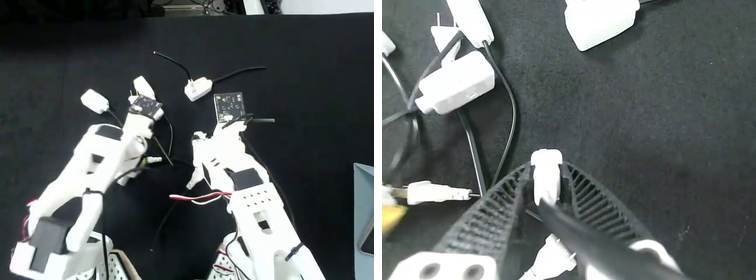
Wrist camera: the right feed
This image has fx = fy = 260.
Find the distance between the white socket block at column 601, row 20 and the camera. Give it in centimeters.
about 19.3 cm
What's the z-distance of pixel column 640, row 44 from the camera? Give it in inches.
about 8.1 in
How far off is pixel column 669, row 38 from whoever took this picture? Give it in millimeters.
about 204 mm
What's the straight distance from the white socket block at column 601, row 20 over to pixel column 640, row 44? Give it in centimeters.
about 3.7 cm
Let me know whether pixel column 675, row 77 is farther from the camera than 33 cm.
no
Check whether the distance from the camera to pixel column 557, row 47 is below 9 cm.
no
